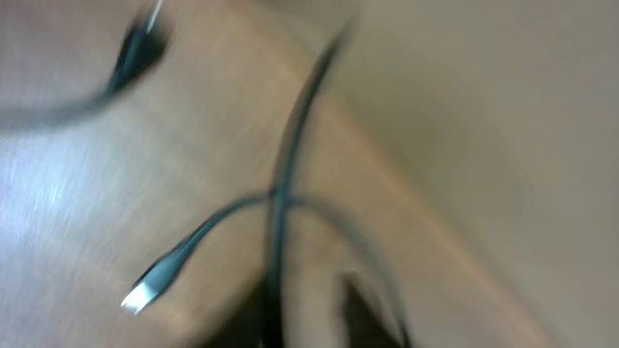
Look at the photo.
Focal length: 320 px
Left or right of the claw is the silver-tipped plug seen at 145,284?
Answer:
left
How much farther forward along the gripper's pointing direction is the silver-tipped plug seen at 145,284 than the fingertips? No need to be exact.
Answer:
approximately 0.06m
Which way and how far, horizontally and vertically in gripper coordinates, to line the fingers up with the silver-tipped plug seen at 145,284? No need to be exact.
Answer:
left by 0.09m; down by 0.06m
